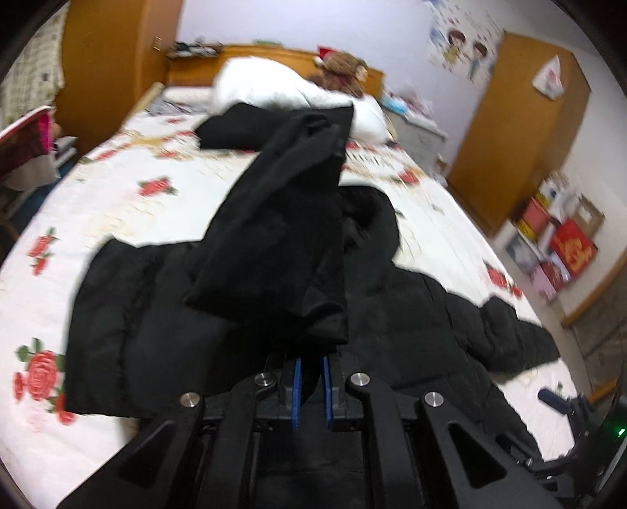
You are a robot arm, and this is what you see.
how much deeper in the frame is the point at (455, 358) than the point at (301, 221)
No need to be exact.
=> 182 millimeters.
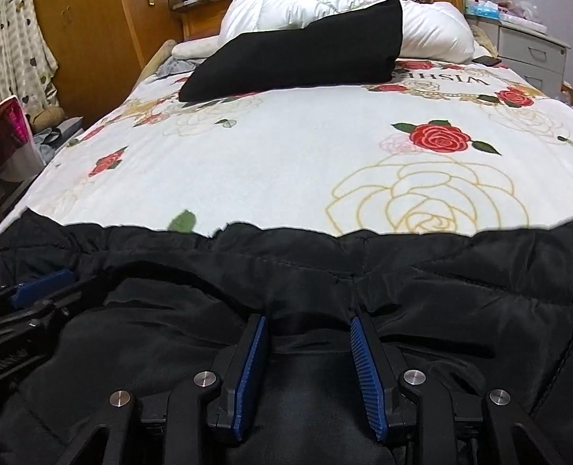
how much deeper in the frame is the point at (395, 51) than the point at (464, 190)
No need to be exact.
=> 266 millimeters.
